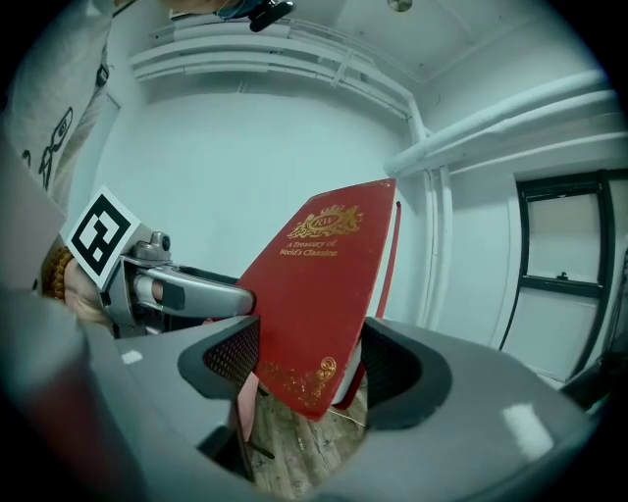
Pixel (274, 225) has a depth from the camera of 46.1 inches.
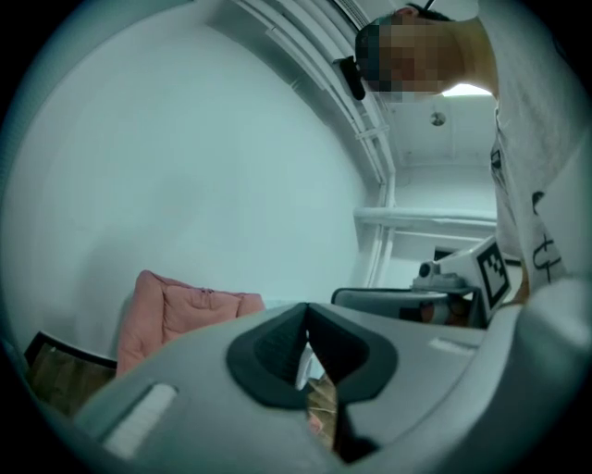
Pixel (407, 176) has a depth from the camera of 74.1 inches.
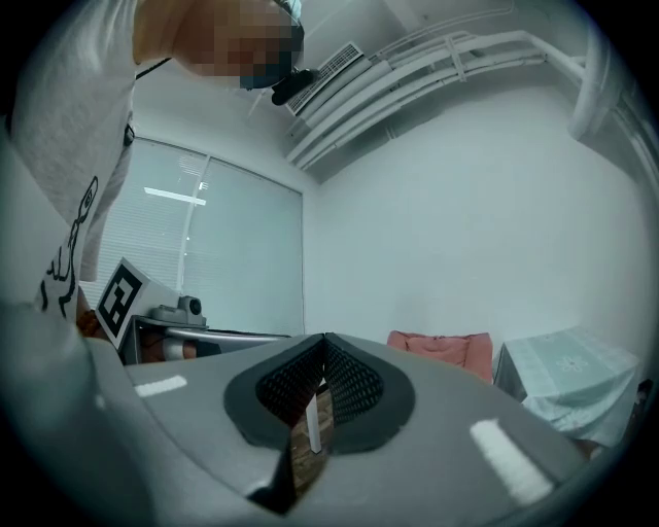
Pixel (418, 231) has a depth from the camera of 45.7 inches.
